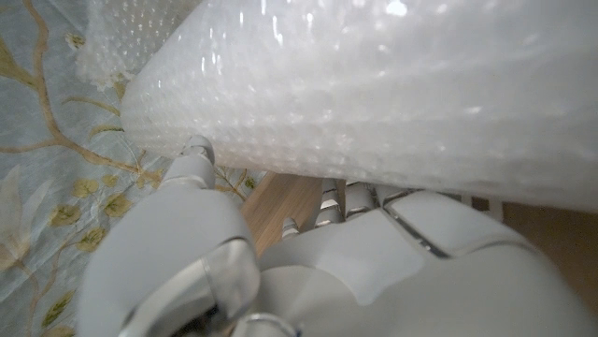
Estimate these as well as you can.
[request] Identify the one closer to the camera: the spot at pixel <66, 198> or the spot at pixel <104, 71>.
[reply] the spot at pixel <66, 198>
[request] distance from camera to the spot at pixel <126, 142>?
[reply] approximately 33.5 cm
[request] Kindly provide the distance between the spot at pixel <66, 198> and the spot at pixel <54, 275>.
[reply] approximately 9.0 cm
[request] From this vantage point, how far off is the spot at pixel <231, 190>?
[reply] approximately 43.9 cm
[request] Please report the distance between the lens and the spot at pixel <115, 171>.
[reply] approximately 32.1 cm
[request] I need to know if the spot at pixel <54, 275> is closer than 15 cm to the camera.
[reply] no
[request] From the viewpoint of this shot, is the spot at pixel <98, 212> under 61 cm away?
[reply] yes
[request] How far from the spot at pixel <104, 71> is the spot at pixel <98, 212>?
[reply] approximately 20.7 cm
